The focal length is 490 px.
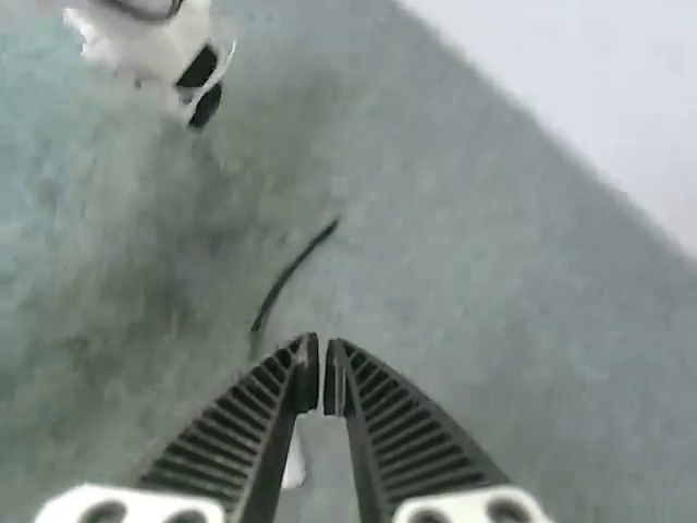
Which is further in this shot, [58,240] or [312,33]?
[312,33]

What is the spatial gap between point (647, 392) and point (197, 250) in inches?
13.02

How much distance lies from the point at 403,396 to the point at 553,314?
0.296 m

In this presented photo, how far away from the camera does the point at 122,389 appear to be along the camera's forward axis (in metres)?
0.270

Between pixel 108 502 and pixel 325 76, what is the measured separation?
1.179ft

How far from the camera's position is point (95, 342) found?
274 millimetres

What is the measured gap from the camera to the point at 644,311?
384 millimetres

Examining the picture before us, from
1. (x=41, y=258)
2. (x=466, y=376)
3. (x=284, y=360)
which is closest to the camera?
(x=284, y=360)

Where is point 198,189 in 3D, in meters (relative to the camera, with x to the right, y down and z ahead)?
(-0.094, -0.043, 0.323)

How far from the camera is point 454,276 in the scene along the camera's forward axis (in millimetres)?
351

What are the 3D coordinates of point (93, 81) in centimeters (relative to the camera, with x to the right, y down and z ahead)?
(-16.7, -11.7, 33.2)

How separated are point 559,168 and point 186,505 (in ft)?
1.354

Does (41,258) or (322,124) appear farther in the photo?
(322,124)

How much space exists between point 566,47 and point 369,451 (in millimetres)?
395

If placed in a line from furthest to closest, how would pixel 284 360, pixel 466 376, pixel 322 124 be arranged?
pixel 322 124 → pixel 466 376 → pixel 284 360

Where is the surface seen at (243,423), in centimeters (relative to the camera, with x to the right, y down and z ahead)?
(-1.9, 3.1, 9.2)

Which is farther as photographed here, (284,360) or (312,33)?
(312,33)

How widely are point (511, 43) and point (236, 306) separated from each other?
31.2 centimetres

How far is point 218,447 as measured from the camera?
0.287 ft

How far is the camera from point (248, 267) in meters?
0.312

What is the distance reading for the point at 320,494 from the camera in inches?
10.93

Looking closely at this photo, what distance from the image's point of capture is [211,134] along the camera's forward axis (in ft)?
1.114

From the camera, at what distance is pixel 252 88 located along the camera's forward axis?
36.2 centimetres
